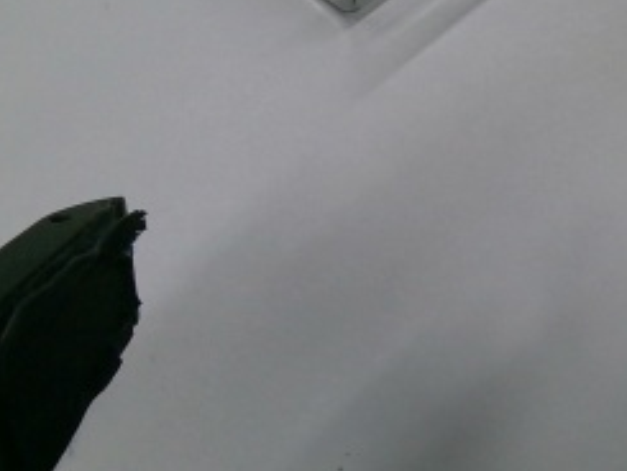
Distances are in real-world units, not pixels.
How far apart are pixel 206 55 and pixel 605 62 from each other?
5.28 inches

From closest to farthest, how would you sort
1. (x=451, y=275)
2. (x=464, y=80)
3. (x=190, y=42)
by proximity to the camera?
(x=451, y=275)
(x=464, y=80)
(x=190, y=42)

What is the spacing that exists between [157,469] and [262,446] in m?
0.028

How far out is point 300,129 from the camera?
17.8 centimetres

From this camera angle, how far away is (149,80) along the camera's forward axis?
7.84 inches

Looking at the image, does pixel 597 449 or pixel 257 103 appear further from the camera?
pixel 257 103

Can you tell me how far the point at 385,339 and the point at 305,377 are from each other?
23 millimetres

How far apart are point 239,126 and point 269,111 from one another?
0.011 meters

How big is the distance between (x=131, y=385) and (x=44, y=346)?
0.308 ft

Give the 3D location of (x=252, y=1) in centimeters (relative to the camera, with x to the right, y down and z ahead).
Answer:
(-2.3, -8.7, 20.4)

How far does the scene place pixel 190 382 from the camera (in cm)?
15.4

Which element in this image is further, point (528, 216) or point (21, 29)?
point (21, 29)

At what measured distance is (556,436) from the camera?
0.428ft

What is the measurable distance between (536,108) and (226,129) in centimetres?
9.9

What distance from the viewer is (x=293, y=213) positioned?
16.8 cm

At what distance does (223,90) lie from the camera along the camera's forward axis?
0.625 feet

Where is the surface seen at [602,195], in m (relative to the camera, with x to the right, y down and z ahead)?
(0.081, -0.011, 0.150)

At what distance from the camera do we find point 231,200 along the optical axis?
17.3 centimetres

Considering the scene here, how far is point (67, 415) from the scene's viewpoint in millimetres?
74

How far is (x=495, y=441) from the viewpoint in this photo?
0.133 meters

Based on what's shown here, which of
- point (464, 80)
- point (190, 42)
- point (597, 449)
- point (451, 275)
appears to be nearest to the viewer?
point (597, 449)

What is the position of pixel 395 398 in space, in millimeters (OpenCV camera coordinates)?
(21, 41, 142)

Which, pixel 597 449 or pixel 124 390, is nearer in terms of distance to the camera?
pixel 597 449
